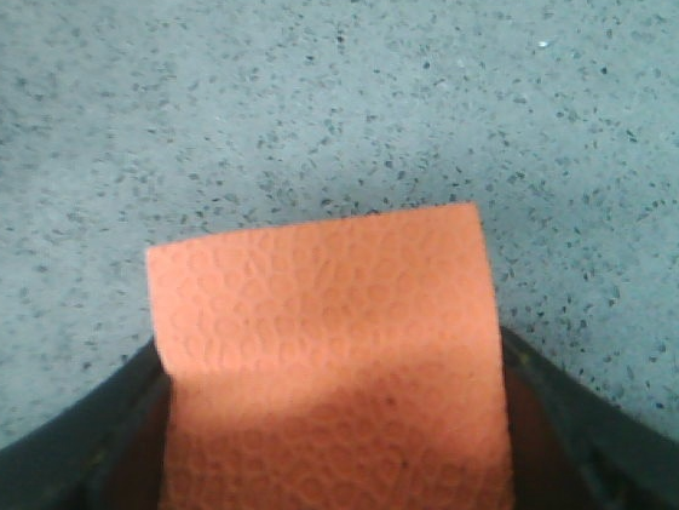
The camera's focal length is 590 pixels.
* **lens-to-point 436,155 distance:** 18 centimeters
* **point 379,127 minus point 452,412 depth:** 8 centimeters
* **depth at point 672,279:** 17 centimeters
